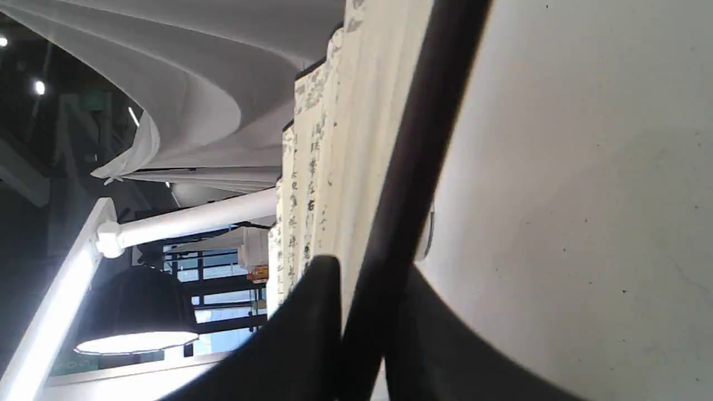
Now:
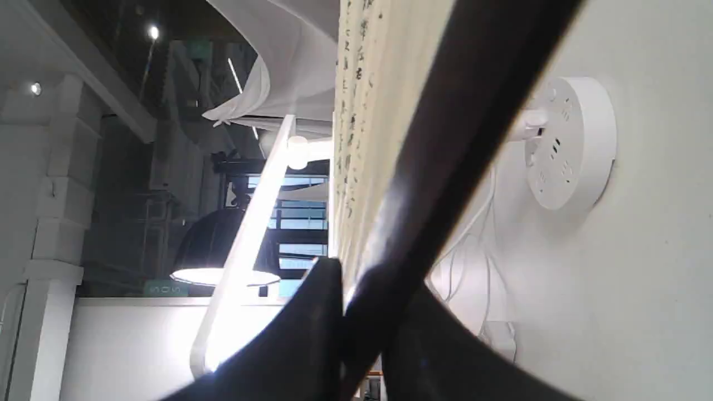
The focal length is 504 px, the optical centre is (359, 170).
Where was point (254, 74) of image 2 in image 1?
[143, 127]
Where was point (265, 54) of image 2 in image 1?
[151, 109]
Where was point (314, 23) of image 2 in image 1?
[202, 75]
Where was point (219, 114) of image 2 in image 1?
[109, 171]
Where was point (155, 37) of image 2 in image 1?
[41, 92]
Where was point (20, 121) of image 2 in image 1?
out of view
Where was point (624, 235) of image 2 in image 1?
[450, 287]
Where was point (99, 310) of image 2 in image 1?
out of view
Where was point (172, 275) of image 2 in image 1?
[77, 348]
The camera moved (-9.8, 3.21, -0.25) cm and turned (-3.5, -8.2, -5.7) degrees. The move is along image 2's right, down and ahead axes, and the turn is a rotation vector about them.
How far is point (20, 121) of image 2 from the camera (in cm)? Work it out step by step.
Same point in image 1: out of view, so can't triangulate
Estimated depth ≈ 322.0 cm
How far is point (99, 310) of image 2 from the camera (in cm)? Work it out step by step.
Same point in image 1: out of view, so can't triangulate
Estimated depth ≈ 336.0 cm
